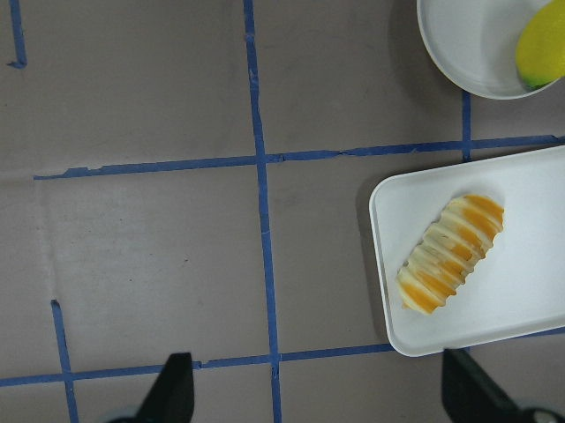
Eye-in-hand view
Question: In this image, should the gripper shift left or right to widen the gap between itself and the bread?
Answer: Left

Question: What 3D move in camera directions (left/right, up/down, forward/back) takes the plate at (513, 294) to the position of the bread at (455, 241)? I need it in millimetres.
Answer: 94mm to the left / 69mm up / 56mm back

